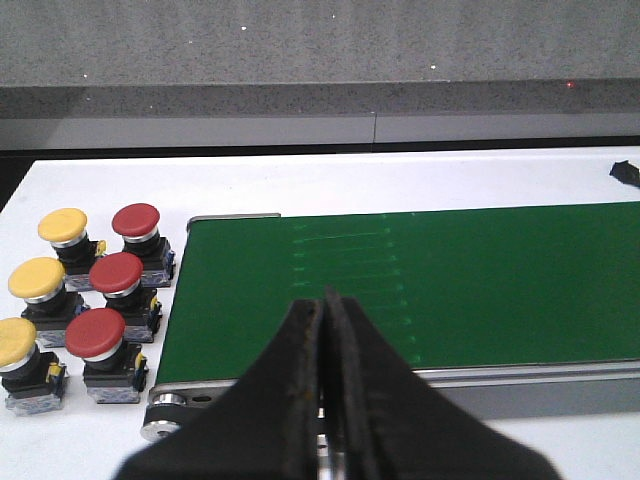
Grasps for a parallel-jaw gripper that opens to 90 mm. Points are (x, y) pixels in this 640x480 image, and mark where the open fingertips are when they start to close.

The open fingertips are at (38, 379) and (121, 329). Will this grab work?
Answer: No

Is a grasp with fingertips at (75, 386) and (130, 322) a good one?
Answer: Yes

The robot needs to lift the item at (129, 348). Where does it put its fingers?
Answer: [[64, 379], [147, 331]]

